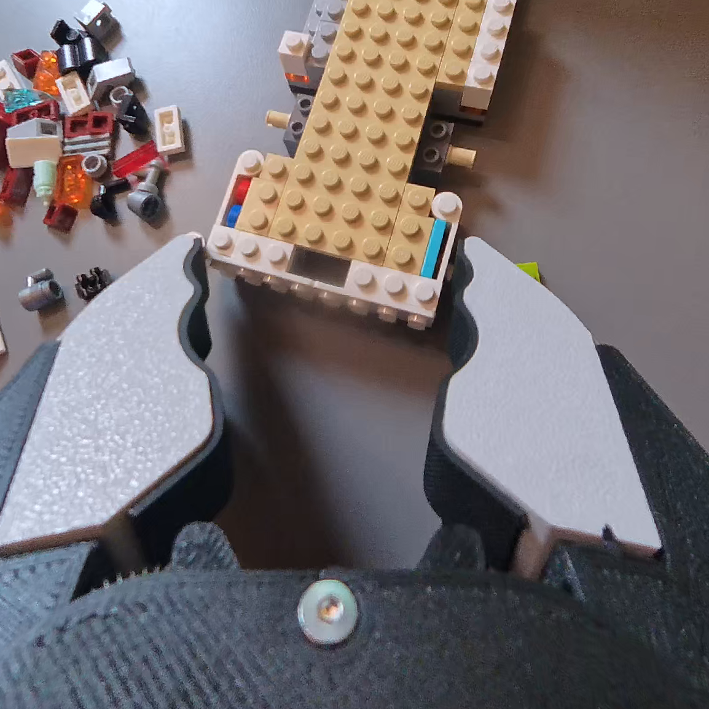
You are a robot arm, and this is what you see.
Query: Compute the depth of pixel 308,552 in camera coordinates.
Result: 14.1 centimetres
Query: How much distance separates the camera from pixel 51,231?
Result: 15.6 centimetres
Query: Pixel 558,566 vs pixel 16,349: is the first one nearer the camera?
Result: yes
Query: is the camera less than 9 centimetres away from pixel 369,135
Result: no
